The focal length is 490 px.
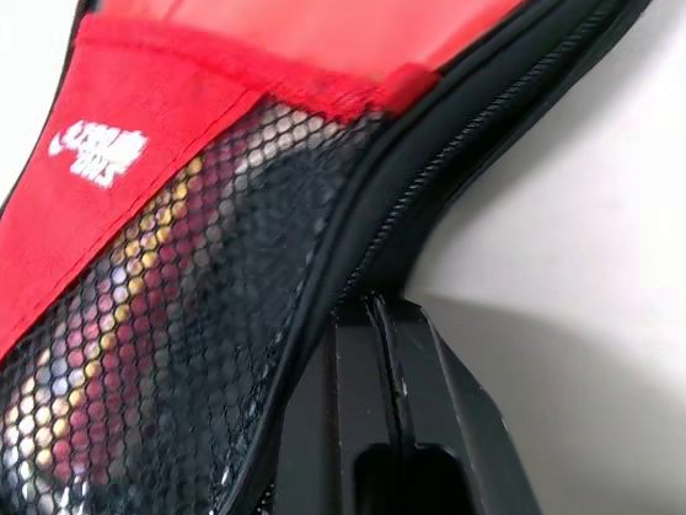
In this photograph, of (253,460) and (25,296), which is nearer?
(253,460)

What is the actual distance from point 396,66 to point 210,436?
77 mm

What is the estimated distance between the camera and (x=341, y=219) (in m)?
0.08

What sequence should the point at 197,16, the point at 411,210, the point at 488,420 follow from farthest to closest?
1. the point at 197,16
2. the point at 411,210
3. the point at 488,420

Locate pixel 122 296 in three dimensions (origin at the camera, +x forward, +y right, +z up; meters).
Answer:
(0.108, -0.051, -0.009)

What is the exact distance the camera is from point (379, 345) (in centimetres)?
7.4

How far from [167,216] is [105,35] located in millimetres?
66

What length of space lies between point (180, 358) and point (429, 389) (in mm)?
53

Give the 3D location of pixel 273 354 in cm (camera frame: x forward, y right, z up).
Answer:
(8.4, -1.2, -1.7)

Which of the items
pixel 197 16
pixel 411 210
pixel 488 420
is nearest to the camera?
pixel 488 420

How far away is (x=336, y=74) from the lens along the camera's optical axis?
0.10 m

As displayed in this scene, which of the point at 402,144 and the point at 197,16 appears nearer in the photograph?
the point at 402,144

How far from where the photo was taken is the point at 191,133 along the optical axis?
0.359 ft

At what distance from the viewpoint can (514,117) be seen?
8.8cm

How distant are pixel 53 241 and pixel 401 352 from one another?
0.09 metres

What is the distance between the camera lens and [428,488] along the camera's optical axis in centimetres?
6.0

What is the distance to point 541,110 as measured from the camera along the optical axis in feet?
0.29

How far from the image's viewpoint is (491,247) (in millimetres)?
99

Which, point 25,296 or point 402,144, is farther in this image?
point 25,296

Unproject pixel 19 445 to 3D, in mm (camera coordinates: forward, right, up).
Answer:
(105, -74, -43)

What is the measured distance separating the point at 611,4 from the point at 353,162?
5.0cm

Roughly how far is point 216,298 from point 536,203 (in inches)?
2.61

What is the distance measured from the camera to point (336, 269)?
84 mm
